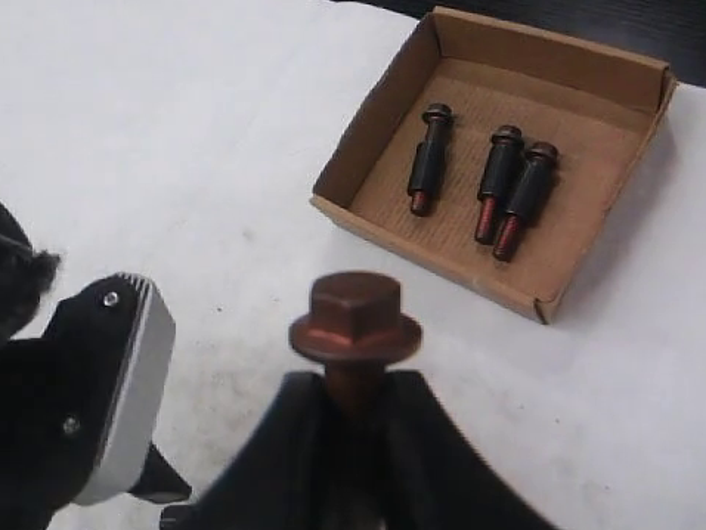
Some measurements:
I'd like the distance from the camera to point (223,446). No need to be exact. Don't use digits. Four hundred thirty-five millimetres.
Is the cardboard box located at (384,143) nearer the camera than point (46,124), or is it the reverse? The cardboard box located at (384,143).
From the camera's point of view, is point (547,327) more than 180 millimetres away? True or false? True.
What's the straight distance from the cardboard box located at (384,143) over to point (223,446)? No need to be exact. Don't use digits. Two hundred twelve millimetres.
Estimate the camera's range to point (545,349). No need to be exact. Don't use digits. Three hundred ninety-three millimetres.
